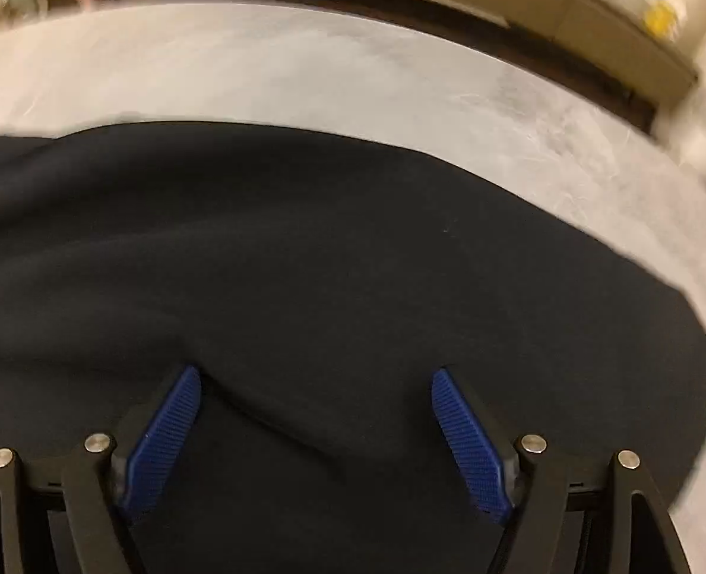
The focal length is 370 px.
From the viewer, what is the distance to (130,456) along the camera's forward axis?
0.06 m

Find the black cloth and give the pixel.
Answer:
(257,255)

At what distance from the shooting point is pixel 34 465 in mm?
55

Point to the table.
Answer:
(317, 65)

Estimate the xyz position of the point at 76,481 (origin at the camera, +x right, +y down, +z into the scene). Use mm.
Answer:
(-55, 41, 52)

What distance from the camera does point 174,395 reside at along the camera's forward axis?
0.09 m

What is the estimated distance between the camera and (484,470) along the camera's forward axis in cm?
7.7

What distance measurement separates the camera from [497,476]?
0.228 feet

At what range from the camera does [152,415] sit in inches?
3.06

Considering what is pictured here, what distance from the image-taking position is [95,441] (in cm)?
6.5

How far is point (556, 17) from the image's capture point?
3.149 ft
